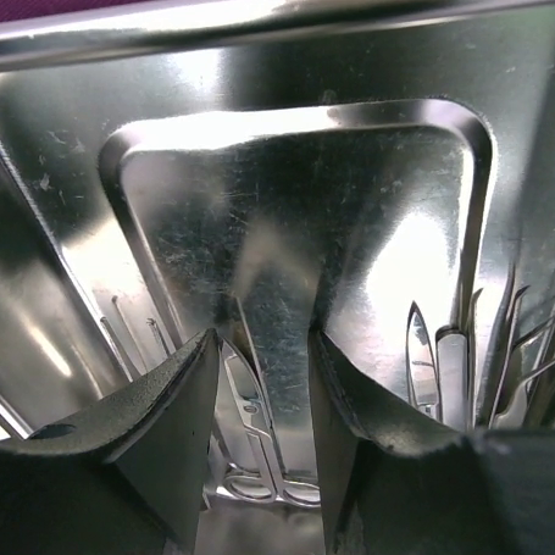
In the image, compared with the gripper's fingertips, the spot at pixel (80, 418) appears lower.
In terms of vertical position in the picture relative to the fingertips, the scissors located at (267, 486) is further down.
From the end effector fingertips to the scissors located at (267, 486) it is 0.113 m.
